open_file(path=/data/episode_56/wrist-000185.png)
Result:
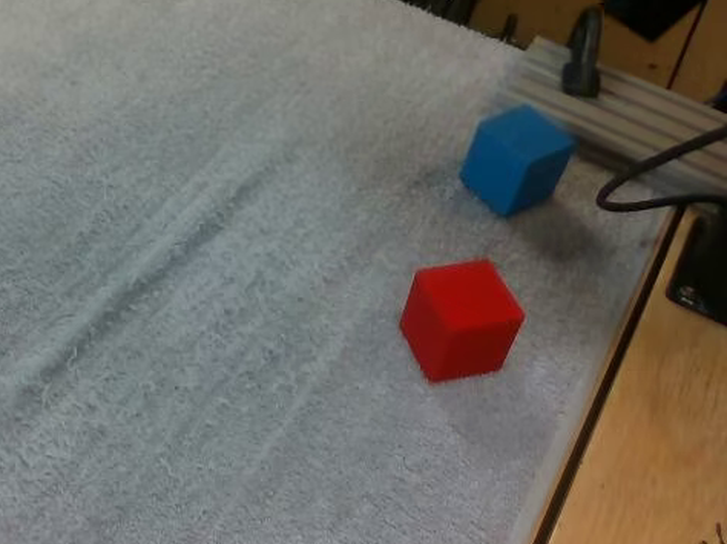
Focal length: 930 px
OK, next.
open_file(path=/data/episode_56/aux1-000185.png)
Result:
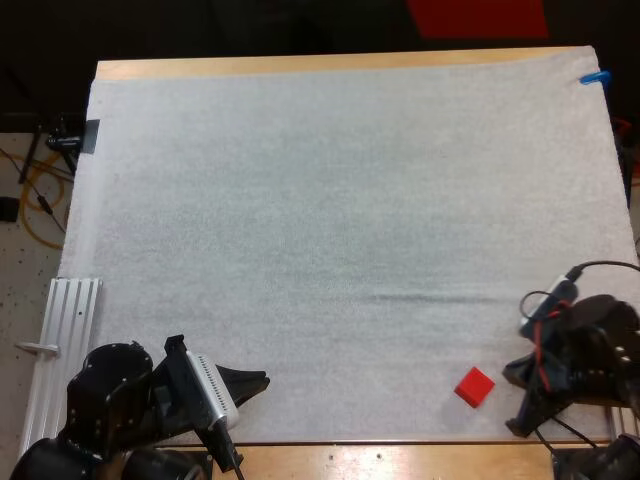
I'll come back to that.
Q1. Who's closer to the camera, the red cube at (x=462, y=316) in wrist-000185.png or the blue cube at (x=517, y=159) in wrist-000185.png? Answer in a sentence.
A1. The red cube is the nearer one.

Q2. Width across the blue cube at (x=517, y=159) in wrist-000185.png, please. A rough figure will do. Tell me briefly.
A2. The blue cube at (x=517, y=159) in wrist-000185.png: about 6 cm.

